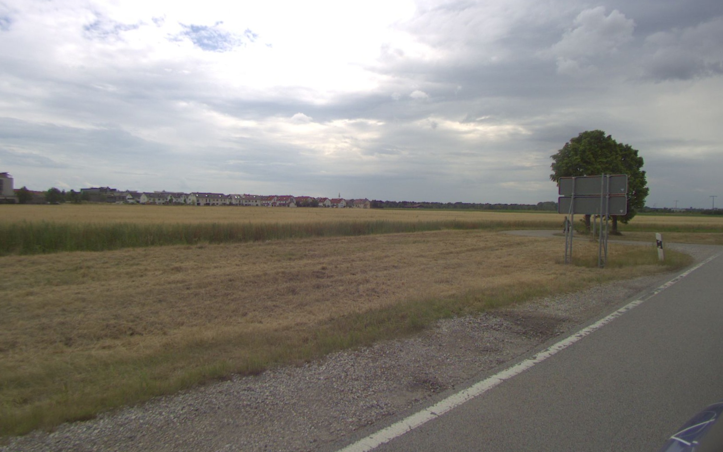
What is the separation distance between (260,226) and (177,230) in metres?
4.61

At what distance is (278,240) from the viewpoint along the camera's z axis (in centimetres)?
2020

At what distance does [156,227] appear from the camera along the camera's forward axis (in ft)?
57.8

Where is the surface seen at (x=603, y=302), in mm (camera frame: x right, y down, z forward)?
(4252, 1291, 8203)

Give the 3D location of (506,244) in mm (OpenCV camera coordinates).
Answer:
(7071, 880, 22356)

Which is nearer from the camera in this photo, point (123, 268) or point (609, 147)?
point (123, 268)

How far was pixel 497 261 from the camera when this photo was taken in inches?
603

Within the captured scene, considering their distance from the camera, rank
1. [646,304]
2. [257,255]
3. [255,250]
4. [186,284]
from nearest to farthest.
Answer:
[646,304], [186,284], [257,255], [255,250]

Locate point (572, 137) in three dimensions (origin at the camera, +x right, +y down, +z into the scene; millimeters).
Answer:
(17721, -7223, 38742)

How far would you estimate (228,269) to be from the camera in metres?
11.4

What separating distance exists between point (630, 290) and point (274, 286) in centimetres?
727

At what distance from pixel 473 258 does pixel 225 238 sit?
1116 centimetres

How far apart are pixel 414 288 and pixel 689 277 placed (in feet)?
23.3

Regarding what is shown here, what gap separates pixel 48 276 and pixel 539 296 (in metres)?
10.3

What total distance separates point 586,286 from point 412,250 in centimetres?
852

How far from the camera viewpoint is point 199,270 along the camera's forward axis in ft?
36.8

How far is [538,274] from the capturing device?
1208 cm

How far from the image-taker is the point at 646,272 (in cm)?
1215

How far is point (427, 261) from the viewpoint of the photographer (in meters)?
14.7

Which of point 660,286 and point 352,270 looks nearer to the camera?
point 660,286

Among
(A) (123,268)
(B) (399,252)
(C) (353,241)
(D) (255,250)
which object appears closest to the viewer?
(A) (123,268)

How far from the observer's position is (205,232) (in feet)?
66.2

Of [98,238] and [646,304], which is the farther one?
[98,238]
